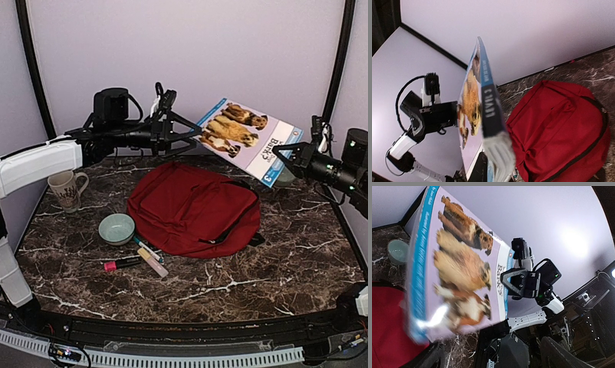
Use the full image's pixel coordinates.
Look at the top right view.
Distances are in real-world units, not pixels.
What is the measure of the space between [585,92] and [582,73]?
12.1 cm

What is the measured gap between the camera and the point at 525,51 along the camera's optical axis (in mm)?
620

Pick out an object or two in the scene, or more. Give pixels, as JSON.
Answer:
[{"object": "book", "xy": [480, 94]}]

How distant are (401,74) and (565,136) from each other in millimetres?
939

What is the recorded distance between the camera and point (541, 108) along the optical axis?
18.55 inches

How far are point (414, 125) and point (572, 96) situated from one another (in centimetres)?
47.3

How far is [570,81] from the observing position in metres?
0.46

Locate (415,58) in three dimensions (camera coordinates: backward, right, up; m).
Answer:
(-0.793, -0.527, 0.230)

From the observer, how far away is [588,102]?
30.4cm

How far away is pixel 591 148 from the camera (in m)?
0.19

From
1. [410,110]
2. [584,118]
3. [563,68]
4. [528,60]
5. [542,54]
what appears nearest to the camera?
[410,110]

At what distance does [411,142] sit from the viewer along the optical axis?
0.38 meters

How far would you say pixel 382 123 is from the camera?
608 millimetres

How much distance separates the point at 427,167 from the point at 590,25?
1.15 m

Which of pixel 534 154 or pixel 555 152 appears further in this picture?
pixel 534 154

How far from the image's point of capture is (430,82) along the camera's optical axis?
292mm

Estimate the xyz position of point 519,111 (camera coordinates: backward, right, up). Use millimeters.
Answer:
(-551, 130, -87)

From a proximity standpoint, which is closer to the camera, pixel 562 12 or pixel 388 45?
pixel 562 12
